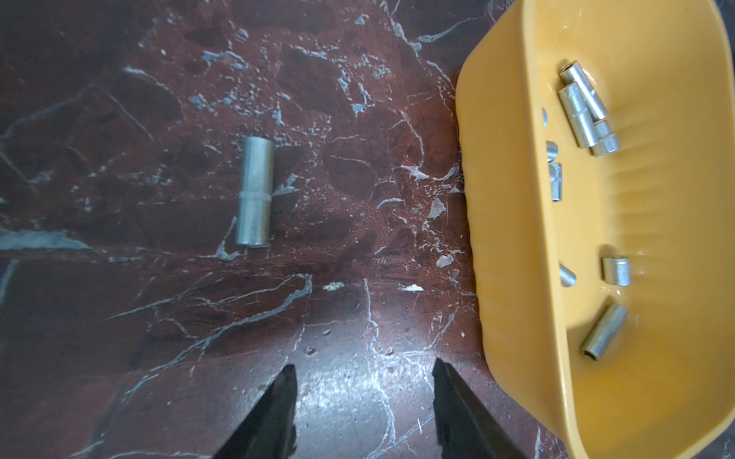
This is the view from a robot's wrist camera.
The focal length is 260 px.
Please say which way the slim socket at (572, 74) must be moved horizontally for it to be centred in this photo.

left

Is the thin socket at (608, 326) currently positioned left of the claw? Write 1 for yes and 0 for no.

0

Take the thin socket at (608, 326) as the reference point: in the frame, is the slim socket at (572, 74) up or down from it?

up

